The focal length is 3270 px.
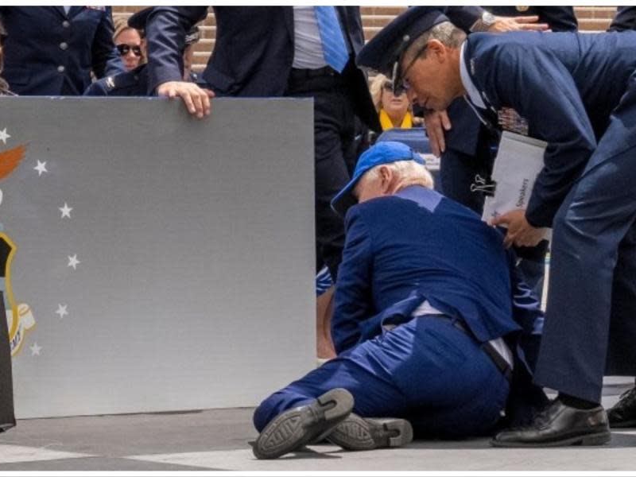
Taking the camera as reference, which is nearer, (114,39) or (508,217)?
(508,217)

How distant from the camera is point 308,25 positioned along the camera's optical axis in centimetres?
1193

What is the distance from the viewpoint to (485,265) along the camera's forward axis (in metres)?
9.79

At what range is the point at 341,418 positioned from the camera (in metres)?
8.73

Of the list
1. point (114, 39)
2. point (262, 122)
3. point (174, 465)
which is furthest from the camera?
point (114, 39)

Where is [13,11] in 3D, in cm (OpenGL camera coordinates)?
(-126, 94, -1360)

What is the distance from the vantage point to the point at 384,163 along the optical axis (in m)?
10.2

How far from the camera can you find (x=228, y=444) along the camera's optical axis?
9.59 m

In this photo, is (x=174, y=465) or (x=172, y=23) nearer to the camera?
(x=174, y=465)

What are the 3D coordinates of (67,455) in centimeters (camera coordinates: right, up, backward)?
(-69, -60, -902)

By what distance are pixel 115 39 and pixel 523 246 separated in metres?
6.51

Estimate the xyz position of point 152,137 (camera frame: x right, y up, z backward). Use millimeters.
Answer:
(-557, 341, -10998)

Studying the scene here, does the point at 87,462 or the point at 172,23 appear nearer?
the point at 87,462

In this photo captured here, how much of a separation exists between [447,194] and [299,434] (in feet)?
10.3

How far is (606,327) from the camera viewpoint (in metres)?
9.29

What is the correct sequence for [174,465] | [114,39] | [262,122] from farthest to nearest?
[114,39], [262,122], [174,465]

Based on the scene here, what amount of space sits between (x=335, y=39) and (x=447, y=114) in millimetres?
773

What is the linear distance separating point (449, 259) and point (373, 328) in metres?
0.31

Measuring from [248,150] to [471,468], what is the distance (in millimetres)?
3087

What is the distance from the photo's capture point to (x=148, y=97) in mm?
11061

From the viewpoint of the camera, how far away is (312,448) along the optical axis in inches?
360

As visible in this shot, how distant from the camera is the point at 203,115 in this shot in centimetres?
1107

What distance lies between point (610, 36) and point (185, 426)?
1907 millimetres
